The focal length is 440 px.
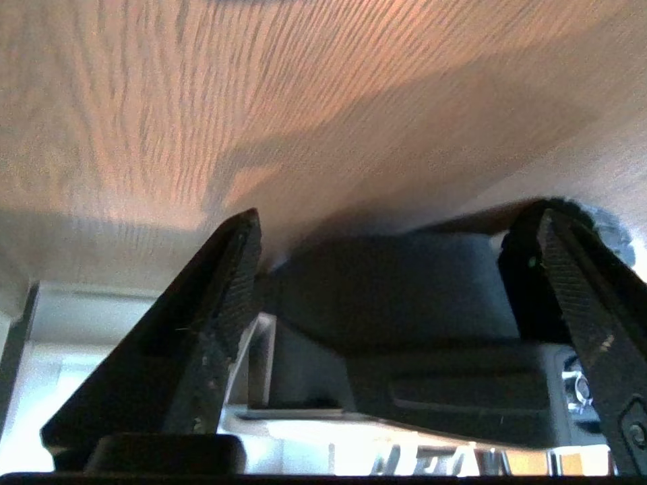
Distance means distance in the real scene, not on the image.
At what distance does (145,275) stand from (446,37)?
63.9cm

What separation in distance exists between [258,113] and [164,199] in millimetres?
193

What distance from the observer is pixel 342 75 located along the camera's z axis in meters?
0.296

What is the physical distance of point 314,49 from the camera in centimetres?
27.4

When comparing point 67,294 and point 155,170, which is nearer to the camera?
point 155,170

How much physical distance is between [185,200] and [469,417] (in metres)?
0.351

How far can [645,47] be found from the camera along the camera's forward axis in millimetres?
262

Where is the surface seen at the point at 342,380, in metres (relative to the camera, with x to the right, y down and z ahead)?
(0.017, 0.124, 0.391)

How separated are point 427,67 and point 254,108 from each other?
12.8cm

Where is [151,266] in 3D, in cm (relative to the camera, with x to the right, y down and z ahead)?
(-26.8, 3.8, 71.2)

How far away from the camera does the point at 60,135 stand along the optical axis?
0.371 metres

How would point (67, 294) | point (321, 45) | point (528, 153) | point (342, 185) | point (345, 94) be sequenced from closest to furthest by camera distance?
point (321, 45) → point (345, 94) → point (528, 153) → point (342, 185) → point (67, 294)

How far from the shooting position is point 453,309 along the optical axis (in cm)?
39.5

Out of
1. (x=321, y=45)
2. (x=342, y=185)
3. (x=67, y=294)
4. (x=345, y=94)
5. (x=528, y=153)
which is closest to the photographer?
(x=321, y=45)

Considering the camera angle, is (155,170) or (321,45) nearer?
(321,45)

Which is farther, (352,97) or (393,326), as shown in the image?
(393,326)

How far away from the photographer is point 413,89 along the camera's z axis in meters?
0.308

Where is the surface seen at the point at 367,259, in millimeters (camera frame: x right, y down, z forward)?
(45, 18, 447)

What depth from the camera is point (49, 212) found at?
20.56 inches

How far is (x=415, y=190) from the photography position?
45.6 centimetres

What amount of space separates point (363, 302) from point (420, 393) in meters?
0.105

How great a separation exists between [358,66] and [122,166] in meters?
0.245

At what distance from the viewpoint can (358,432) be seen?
1.358ft
